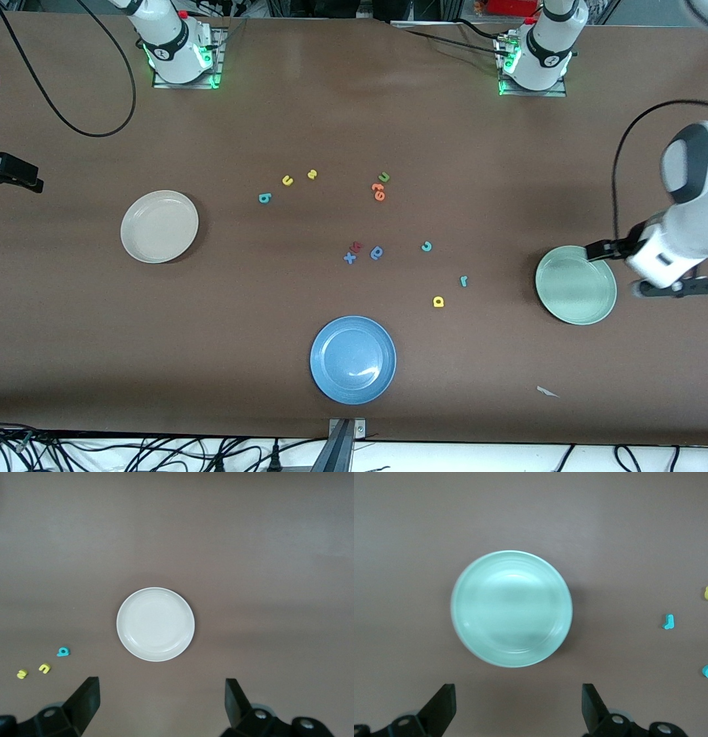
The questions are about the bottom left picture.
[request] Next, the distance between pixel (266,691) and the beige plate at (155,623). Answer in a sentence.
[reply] That's roughly 0.367 m.
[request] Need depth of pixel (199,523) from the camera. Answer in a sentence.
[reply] That's 0.519 m.
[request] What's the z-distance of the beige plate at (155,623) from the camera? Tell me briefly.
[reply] Maybe 0.567 m.
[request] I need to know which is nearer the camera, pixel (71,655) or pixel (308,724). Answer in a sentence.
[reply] Pixel (308,724) is in front.
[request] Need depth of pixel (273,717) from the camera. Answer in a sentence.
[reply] Pixel (273,717) sits about 0.103 m away.
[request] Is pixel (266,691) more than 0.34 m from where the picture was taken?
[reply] Yes
